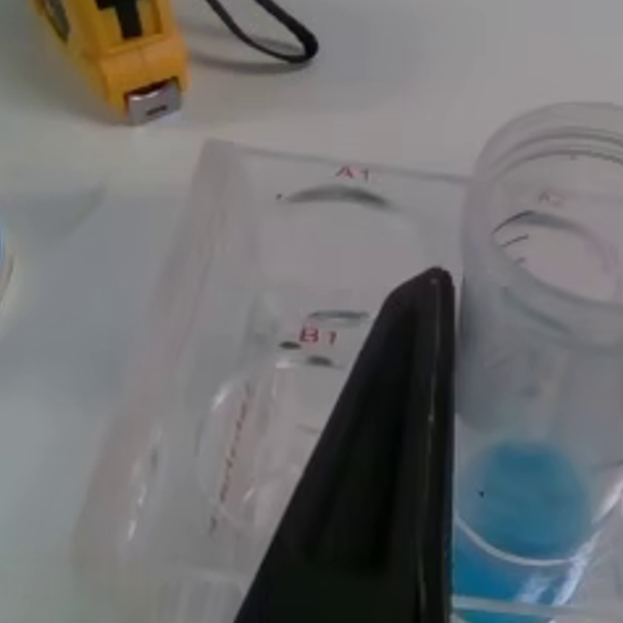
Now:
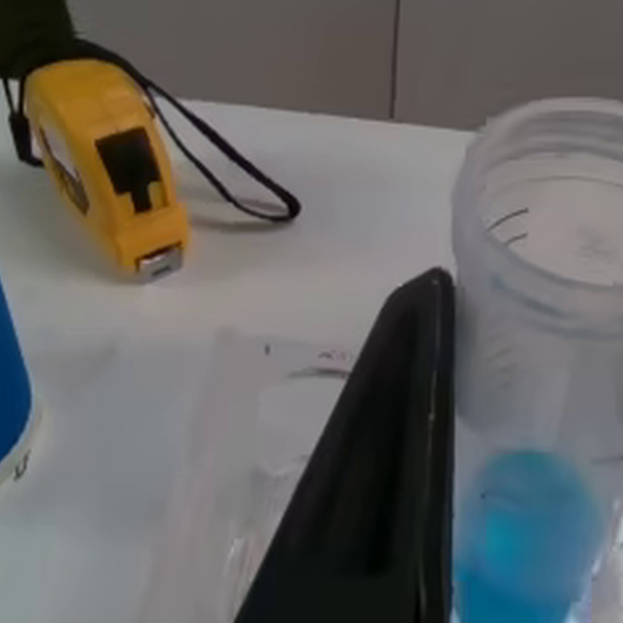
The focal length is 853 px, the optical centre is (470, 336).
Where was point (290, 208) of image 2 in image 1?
[307, 48]
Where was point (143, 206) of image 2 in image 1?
[132, 29]
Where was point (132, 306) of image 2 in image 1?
[121, 150]
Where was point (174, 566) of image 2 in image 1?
[161, 442]
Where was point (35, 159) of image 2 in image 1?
out of view
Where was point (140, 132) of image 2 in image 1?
out of view
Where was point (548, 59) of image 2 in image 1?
out of view
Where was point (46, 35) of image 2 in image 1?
out of view
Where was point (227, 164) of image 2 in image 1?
out of view
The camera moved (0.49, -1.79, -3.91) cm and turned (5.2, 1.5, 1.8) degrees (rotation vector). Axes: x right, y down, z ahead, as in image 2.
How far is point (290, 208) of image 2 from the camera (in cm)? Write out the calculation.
Same point in image 1: (307, 48)
Lens distortion: small
With the camera's turn undone = (307, 48) rotated by (-5.2, -1.5, -1.8) degrees = (281, 136)
Disparity in y = 136 - 208 = -72 px
Pixels from centre = 136 - 336 = -200 px
Depth = (focal length * move down - pixels from centre * move ahead) / disparity = (853 * (-1.79) - (-200) * (-3.91)) / (-72) = (-1526.87 - 782) / (-72) = -2308.87 / (-72) = 32.1 cm
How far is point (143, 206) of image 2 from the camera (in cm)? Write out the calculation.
Same point in image 1: (132, 29)
Lens distortion: small
With the camera's turn undone = (132, 29) rotated by (-5.2, -1.5, -1.8) degrees = (107, 122)
Disparity in y = 122 - 206 = -84 px
Pixels from centre = 122 - 336 = -214 px
Depth = (focal length * move down - pixels from centre * move ahead) / disparity = (853 * (-1.79) - (-214) * (-3.91)) / (-84) = (-1526.87 - 836.74) / (-84) = -2363.61 / (-84) = 28.1 cm
